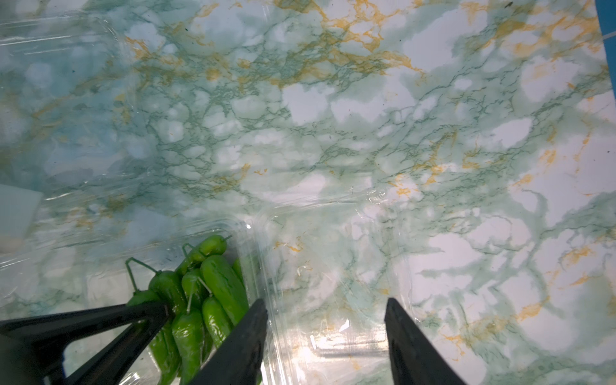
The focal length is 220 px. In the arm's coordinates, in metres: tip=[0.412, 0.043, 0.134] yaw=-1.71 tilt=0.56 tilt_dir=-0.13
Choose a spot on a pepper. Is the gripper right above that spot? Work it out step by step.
Pepper: pixel (221, 279)
Spot straight below the gripper: (319, 255)
Offset right in the image ≈ -0.085 m
Offset up in the image ≈ -0.015 m
Image right, in the arm's axes = (cos(yaw), sin(yaw)) = (cos(-1.71), sin(-1.71)) = (-0.139, -0.990)
Image up, in the arm's axes = (-sin(yaw), cos(yaw)) = (0.990, -0.139)
Move = offset right × image right + offset up × image up = -0.085 × (-0.139, -0.990) + (-0.015) × (0.990, -0.139) = (-0.003, 0.086) m
Target = tip + move = (0.412, 0.043) + (-0.003, 0.086) = (0.409, 0.129) m
Length of the move = √((-0.003)² + 0.086²) = 0.086 m
Lined up (within 0.02 m)? 0.086 ≥ 0.02, so no
